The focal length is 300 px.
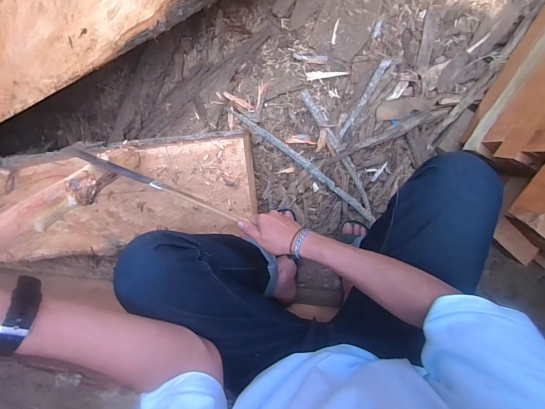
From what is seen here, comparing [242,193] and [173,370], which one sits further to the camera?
[242,193]

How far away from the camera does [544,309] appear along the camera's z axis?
3.762 feet

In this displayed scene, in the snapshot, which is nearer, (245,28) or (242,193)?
(242,193)

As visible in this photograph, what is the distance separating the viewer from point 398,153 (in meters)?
0.873

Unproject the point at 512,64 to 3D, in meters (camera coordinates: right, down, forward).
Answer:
(0.603, -0.352, 0.746)

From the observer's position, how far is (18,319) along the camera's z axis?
28.4 cm

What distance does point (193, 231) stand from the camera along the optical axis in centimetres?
78.3

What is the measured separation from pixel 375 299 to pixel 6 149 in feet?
4.307

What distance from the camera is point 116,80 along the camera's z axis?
0.914 metres

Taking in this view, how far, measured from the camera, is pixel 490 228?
17.59 inches

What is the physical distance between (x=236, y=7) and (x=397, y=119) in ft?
1.845

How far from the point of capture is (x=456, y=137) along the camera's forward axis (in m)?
0.803

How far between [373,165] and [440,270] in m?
0.483

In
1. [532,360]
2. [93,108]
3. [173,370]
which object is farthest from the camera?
[93,108]

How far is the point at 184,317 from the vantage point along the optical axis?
0.425m

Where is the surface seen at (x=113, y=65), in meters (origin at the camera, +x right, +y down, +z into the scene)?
(-0.489, -0.427, 0.913)

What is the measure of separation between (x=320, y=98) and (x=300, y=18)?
22.7 centimetres

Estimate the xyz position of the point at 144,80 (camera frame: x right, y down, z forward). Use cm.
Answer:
(-36.8, -35.7, 85.5)

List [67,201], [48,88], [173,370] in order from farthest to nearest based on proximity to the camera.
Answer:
1. [48,88]
2. [67,201]
3. [173,370]

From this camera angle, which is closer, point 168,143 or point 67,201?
point 67,201

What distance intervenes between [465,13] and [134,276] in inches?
39.61

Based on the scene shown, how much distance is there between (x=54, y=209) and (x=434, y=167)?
567mm

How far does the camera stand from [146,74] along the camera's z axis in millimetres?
851
